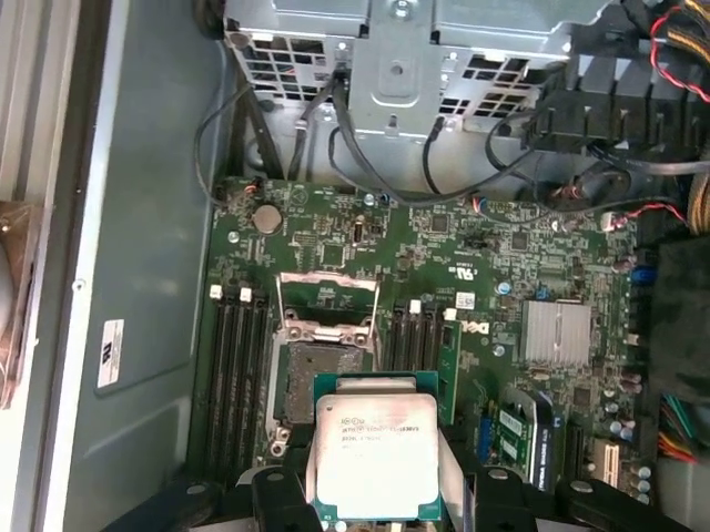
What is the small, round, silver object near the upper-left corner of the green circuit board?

A coin cell battery

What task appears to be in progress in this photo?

Installing a processor in a computer

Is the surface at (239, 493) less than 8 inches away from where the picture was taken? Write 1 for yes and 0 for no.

1

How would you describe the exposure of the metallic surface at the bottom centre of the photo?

It is very bright and partly overexposed, which leaves its markings faint.

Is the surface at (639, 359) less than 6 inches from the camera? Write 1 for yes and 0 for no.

0

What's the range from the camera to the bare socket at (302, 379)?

12.0 inches.

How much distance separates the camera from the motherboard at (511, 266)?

12.3 inches.

